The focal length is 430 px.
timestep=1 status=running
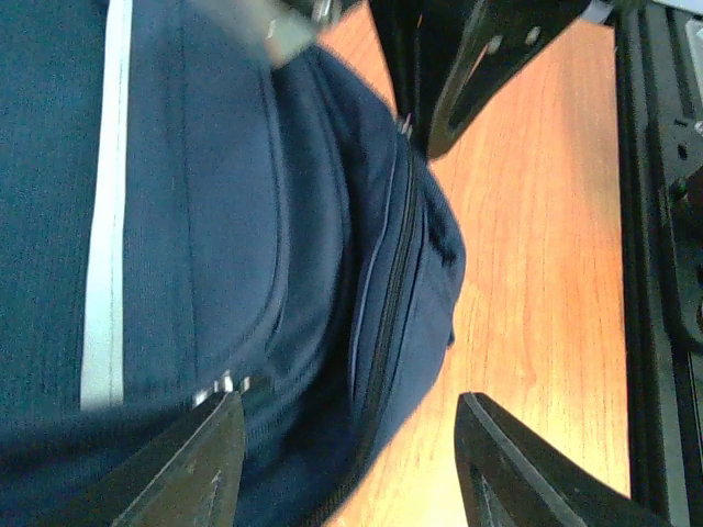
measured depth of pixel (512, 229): 26 cm
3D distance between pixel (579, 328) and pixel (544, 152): 13 cm
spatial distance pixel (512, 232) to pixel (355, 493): 17 cm
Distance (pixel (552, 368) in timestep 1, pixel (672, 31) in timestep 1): 42 cm
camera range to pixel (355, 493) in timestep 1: 17 cm
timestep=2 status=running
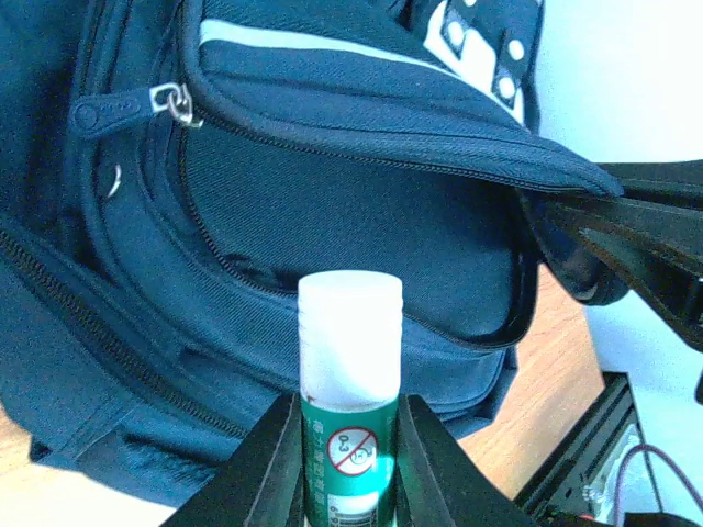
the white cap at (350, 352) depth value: 8 cm
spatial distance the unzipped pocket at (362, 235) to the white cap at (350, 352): 13 cm
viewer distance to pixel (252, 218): 17 cm
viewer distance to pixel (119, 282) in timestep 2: 14 cm
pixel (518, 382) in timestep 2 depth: 44 cm
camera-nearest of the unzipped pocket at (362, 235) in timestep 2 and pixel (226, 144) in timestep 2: pixel (226, 144) in timestep 2
